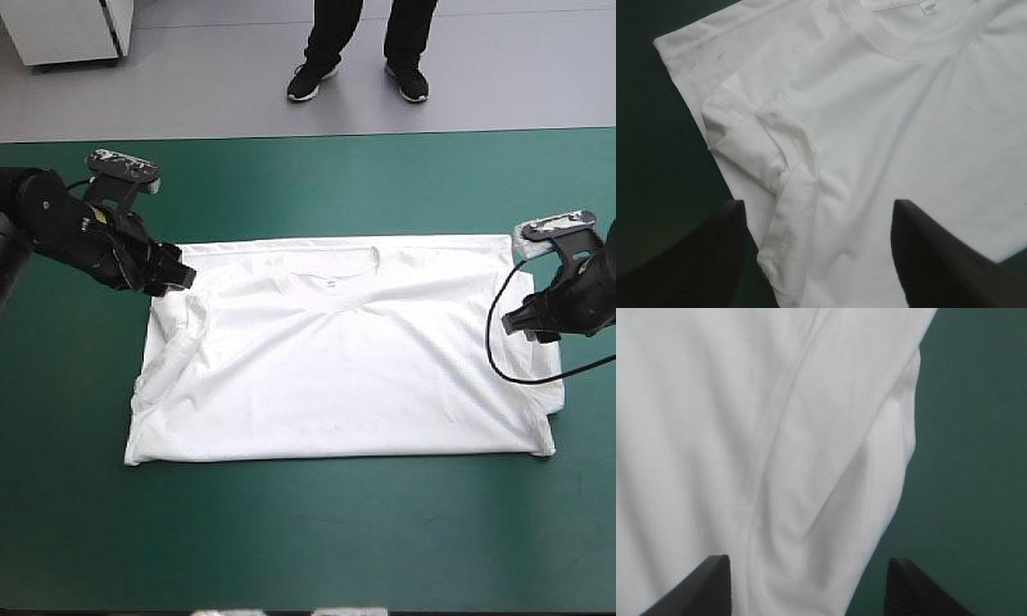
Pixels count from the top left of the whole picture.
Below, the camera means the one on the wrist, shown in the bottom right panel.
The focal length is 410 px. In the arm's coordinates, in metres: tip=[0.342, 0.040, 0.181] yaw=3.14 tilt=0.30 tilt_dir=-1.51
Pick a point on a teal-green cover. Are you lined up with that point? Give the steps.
Teal-green cover: at (994, 423)
Spot straight below the gripper: (808, 527)
Gap right in the image ≈ 0.098 m
Gap up in the image ≈ 0.058 m
Image right, in the arm's axes = (cos(yaw), sin(yaw)) = (cos(3.14), sin(3.14)) = (-1.000, 0.002)
Image up, in the arm's axes = (-sin(yaw), cos(yaw)) = (-0.002, -1.000)
Move = gap right × image right + gap up × image up = 0.098 × (-1.000, 0.002) + 0.058 × (-0.002, -1.000) = (-0.098, -0.058) m
New position = tip + move = (0.342, 0.040) + (-0.098, -0.058) = (0.244, -0.018) m
Length of the move = √((-0.098)² + (-0.058)²) = 0.114 m
Lined up (within 0.02 m)? 0.114 ≥ 0.02, so no
